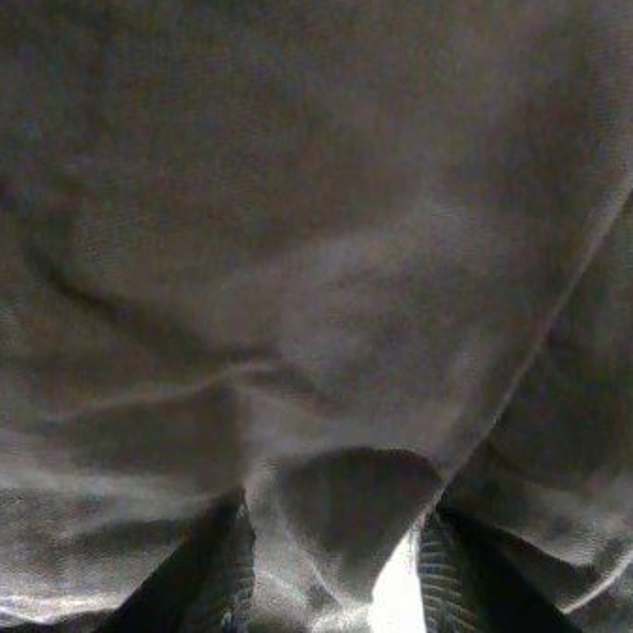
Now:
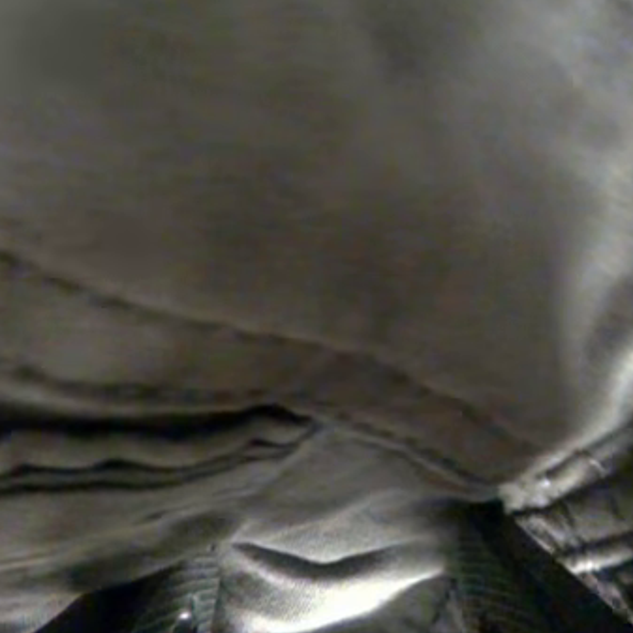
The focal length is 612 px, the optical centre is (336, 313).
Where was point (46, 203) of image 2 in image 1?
out of view
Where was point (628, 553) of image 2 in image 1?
out of view
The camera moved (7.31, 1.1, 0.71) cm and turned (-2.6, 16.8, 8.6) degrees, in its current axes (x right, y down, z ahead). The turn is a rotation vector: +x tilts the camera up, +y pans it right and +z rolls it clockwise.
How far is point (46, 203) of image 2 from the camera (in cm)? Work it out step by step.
In image 1: out of view, so can't triangulate
Estimated depth ≈ 5.8 cm
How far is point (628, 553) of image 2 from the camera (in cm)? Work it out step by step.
In image 1: out of view, so can't triangulate
Estimated depth ≈ 10.8 cm
